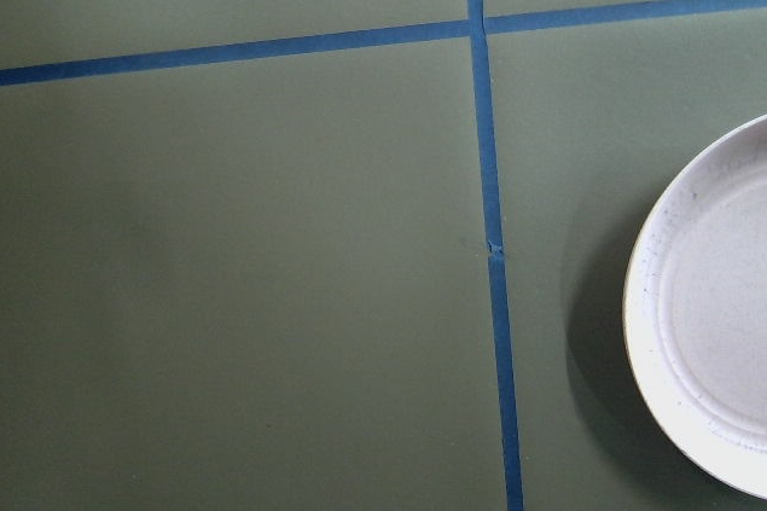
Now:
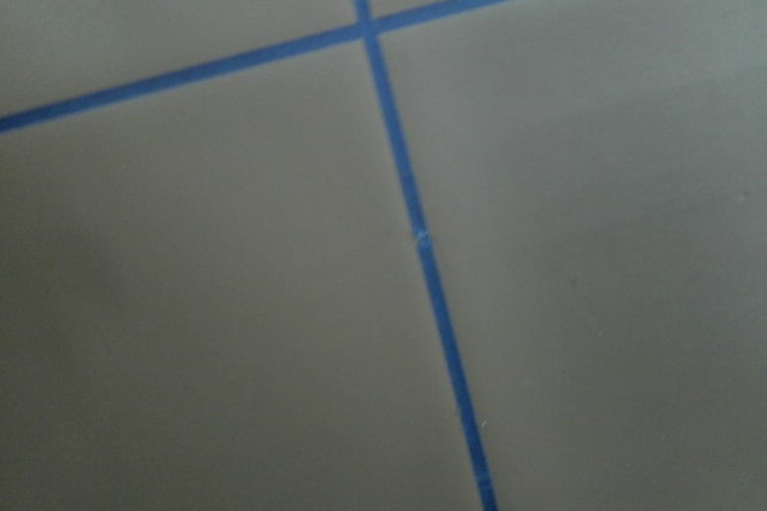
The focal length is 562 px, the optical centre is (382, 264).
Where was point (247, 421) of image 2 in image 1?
[280, 411]
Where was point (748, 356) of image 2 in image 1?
out of view
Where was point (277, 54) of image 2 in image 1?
[379, 39]
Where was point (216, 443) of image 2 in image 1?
[245, 429]
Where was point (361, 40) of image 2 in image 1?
[468, 37]
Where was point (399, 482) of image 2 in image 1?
[427, 504]
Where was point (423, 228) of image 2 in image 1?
[498, 243]
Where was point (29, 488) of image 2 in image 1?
[45, 441]
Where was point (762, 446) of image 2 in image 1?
out of view
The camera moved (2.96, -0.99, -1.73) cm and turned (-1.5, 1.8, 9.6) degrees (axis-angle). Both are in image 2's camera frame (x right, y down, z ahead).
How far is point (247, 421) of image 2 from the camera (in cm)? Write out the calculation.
Same point in image 1: (280, 411)
Lens distortion: small
Without the rotation = (280, 411) rotated by (1.5, -1.8, -9.6) degrees = (287, 413)
Disparity in x = 287 - 247 = 40 px
Pixels from centre = 287 - 382 = -95 px
Depth = (focal length * move right - pixels from centre * move ahead) / disparity = (562 * 2.96 - (-95) * (-1.73)) / 40 = (1663.52 - 164.35) / 40 = 1499.17 / 40 = 37.5 cm
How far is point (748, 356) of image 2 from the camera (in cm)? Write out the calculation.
Same point in image 1: out of view, so can't triangulate
Estimated depth ≈ 36.1 cm
